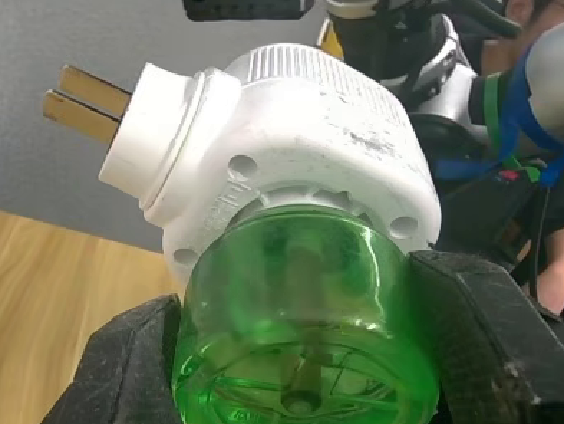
1. Relative to the camera, is the surface at 317,372 farther off than the surface at 131,417?
yes
2. Report the depth value at the surface at 279,344. Reply in plain English.
I'd say 0.085 m.
3. What depth would a depth sensor at the camera report for the surface at 560,122? Reply in plain English.
Around 0.297 m.
4. what is distance of the surface at 501,302 to the camera
Reply in plain English.
Roughly 0.076 m from the viewpoint.
5. How far is the surface at 396,296 from me, looking through this camera? Reply in plain English.
0.092 m or so.
